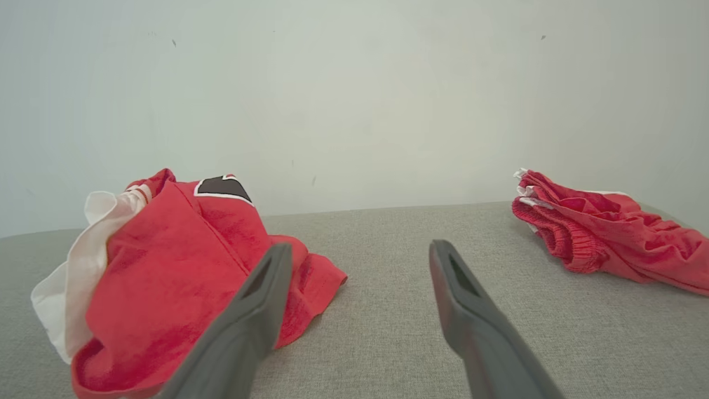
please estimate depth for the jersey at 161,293 202 millimetres
